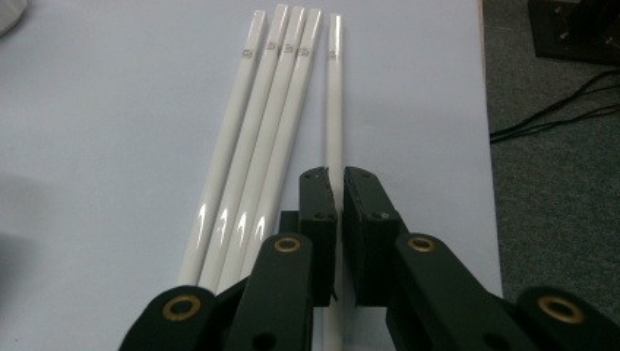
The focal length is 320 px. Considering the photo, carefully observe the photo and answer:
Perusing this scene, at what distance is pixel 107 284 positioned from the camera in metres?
0.107

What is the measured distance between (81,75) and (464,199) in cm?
18.0

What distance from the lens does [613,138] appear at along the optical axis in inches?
35.05

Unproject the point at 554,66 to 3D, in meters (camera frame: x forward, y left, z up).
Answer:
(1.014, -0.791, 0.350)

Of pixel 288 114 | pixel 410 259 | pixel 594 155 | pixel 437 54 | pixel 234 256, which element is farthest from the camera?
pixel 594 155

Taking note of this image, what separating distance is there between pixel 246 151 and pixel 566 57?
1.297 meters

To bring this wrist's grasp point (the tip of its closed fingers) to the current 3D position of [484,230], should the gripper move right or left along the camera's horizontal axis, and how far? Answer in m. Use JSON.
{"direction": "right", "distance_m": 0.054}

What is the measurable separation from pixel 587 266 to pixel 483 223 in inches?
34.56

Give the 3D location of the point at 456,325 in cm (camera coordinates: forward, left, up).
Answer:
(4.9, -2.3, -2.3)

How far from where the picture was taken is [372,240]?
0.073 metres

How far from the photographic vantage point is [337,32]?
160mm

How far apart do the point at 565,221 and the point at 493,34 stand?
0.671 meters

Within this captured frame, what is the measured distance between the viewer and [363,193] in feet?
0.275

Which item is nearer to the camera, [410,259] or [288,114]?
[410,259]

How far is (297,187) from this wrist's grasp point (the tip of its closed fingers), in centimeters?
1.6

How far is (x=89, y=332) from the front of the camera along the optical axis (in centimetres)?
9.9

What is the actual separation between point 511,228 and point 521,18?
81.1 centimetres

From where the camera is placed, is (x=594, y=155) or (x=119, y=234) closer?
(x=119, y=234)

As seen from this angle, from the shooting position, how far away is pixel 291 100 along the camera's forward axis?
0.134 m

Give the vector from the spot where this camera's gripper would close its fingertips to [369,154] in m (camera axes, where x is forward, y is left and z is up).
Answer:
(0.016, -0.015, 0.015)

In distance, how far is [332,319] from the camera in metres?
0.083

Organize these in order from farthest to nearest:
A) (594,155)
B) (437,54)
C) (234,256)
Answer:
(594,155)
(437,54)
(234,256)

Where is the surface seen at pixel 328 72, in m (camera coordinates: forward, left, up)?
(0.148, -0.009, 0.048)

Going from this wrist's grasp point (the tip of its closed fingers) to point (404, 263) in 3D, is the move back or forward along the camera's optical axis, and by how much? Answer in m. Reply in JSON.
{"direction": "back", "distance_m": 0.047}

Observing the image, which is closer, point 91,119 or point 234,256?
point 234,256

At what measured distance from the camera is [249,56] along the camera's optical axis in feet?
0.476
